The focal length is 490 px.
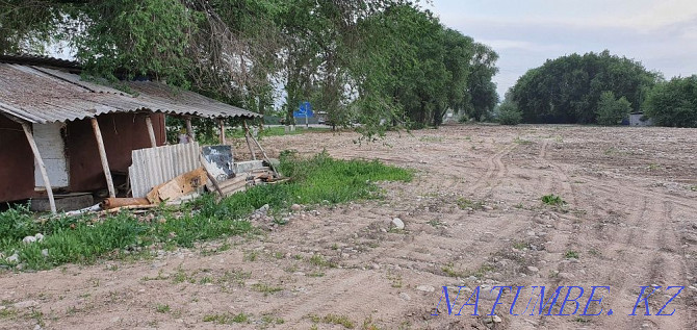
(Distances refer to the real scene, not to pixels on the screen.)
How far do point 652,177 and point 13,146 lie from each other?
13.9m

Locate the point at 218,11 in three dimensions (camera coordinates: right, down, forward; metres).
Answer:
(-2.99, -3.53, 11.24)

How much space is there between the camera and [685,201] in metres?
8.91

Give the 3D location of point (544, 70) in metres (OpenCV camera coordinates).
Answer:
(23.12, -11.16, 57.38)

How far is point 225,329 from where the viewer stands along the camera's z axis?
11.9 feet

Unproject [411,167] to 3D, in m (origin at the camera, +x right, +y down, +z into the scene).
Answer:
(1.89, 0.06, 14.58)

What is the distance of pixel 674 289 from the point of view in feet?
14.8

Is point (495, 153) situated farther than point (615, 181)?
Yes

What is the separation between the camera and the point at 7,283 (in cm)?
468

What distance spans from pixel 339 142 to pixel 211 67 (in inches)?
590

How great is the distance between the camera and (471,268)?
514 centimetres

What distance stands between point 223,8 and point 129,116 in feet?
10.5

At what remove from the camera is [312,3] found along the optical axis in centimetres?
1242

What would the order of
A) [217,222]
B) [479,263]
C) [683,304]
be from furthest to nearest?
[217,222] > [479,263] > [683,304]

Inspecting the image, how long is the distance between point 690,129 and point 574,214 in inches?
1226

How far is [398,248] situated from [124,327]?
320 cm

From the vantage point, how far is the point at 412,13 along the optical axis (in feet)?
42.3

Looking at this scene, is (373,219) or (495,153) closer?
(373,219)

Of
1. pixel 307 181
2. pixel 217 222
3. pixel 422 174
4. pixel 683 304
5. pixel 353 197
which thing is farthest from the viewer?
pixel 422 174

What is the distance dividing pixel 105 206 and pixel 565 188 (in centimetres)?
892

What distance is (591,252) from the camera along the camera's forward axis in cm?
569

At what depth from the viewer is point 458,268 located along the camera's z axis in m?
5.14

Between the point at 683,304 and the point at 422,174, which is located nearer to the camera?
the point at 683,304
